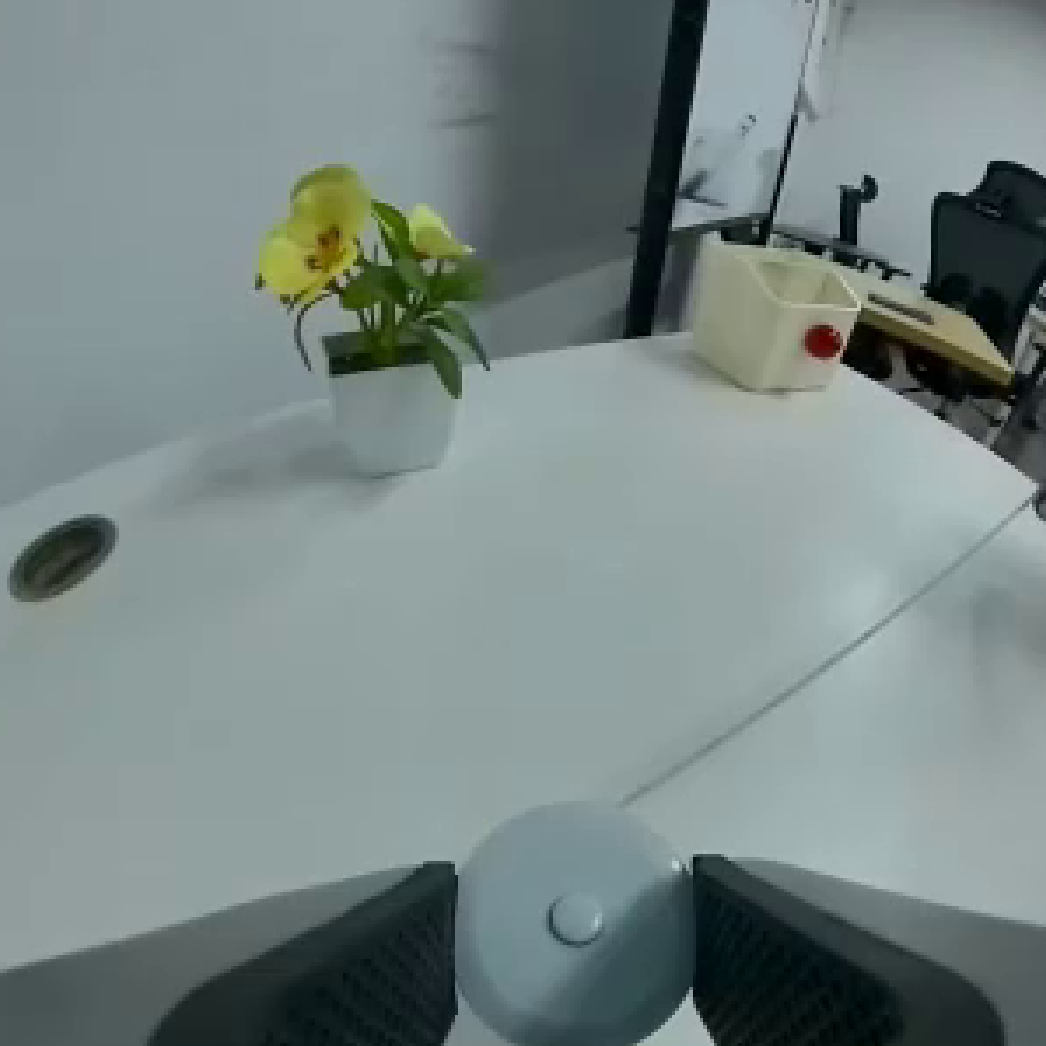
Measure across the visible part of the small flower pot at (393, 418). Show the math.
Real size ~ 6.2 cm
Edge pixels: (332, 409), (450, 393)
Size in pixels = sqrt((450 - 332)**2 + (409 - 393)**2) = 119 px
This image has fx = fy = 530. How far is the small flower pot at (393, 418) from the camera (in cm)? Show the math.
Depth = focal length * real size / size in pixels = 530 * 6.2 / 119 = 27.6 cm
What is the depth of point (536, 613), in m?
0.236
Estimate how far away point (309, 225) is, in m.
0.191
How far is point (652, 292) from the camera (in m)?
0.660
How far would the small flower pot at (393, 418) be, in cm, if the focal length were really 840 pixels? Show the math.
Depth = focal length * real size / size in pixels = 840 * 6.2 / 119 = 43.8 cm
